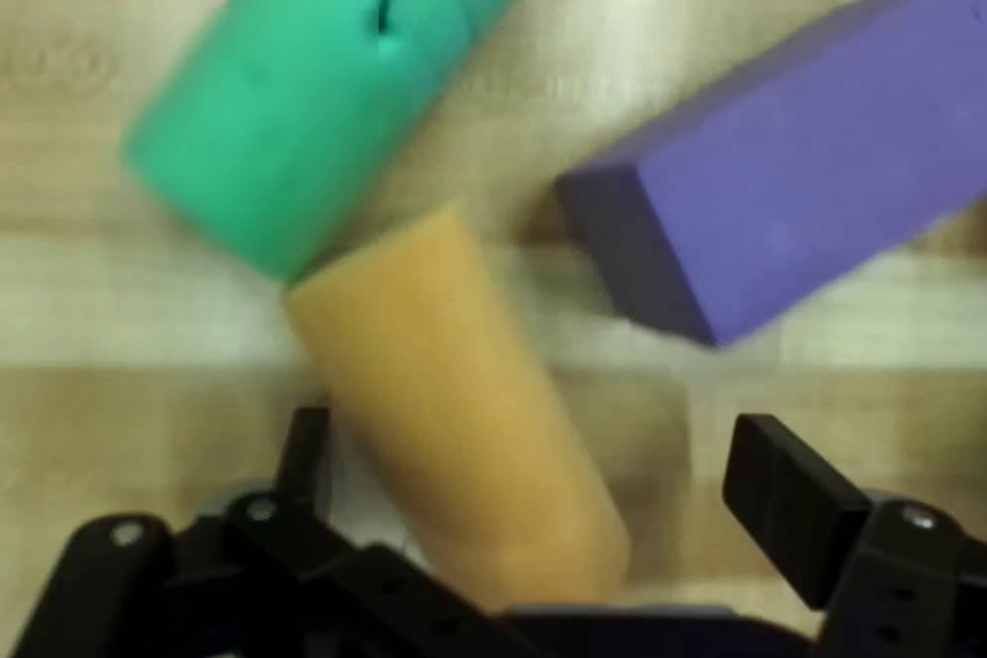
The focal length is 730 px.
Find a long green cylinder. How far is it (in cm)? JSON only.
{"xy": [306, 82], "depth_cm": 11.1}
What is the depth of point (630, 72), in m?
0.15
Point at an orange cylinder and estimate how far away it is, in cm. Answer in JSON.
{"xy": [430, 369], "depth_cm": 12.0}
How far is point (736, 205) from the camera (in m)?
0.12
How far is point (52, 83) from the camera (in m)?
0.14
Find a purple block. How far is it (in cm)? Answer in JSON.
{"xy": [855, 135], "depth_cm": 11.8}
